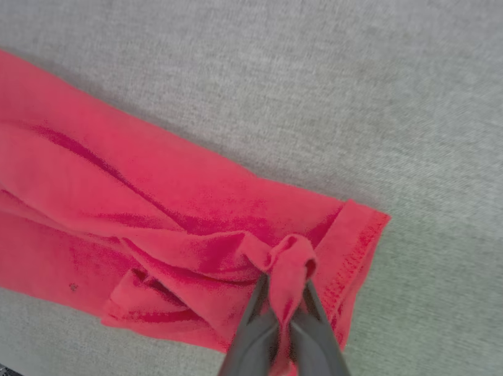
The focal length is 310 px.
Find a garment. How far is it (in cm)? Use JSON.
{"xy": [52, 198], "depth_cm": 13.4}
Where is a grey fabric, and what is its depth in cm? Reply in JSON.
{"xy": [470, 115], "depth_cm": 13.6}
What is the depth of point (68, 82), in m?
0.163
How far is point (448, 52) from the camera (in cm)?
13.7
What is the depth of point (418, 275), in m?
0.142
